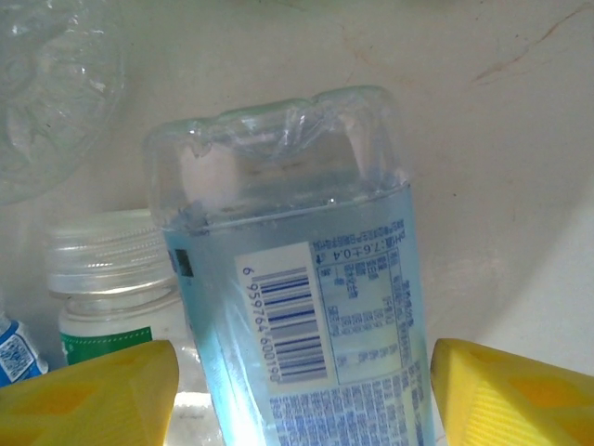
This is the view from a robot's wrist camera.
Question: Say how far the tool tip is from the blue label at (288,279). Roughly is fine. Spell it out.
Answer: thirty-four millimetres

